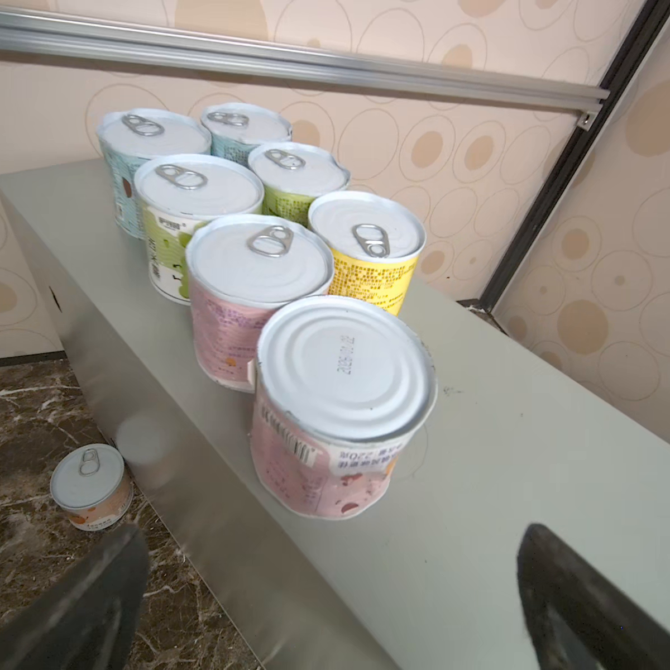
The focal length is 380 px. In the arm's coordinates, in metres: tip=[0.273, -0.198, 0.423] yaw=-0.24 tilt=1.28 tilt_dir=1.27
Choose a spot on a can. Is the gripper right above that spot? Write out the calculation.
Can: at (344, 401)
Where the gripper would land: (293, 622)
Gap right in the image ≈ 0.010 m
Gap up in the image ≈ 0.053 m
Image right, in the arm's axes = (cos(yaw), sin(yaw)) = (cos(-0.24), sin(-0.24)) = (0.971, -0.238)
Image up, in the arm's axes = (-sin(yaw), cos(yaw)) = (0.238, 0.971)
Move = gap right · image right + gap up · image up = 0.010 · (0.971, -0.238) + 0.053 · (0.238, 0.971) = (0.022, 0.049) m
Target = tip + move = (0.273, -0.198) + (0.022, 0.049) = (0.295, -0.149) m
Length of the move = √(0.022² + 0.049²) = 0.054 m
Lined up (within 0.02 m)? 0.054 ≥ 0.02, so no
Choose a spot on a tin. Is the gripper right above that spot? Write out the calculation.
Tin: at (192, 189)
Where the gripper would land: (293, 622)
Gap right in the image ≈ -0.079 m
Gap up in the image ≈ 0.190 m
Image right, in the arm's axes = (cos(yaw), sin(yaw)) = (cos(-0.24), sin(-0.24)) = (0.971, -0.238)
Image up, in the arm's axes = (-sin(yaw), cos(yaw)) = (0.238, 0.971)
Move = gap right · image right + gap up · image up = -0.079 · (0.971, -0.238) + 0.190 · (0.238, 0.971) = (-0.031, 0.203) m
Target = tip + move = (0.273, -0.198) + (-0.031, 0.203) = (0.242, 0.005) m
Length of the move = √((-0.031)² + 0.203²) = 0.205 m
Lined up (within 0.02 m)? 0.205 ≥ 0.02, so no
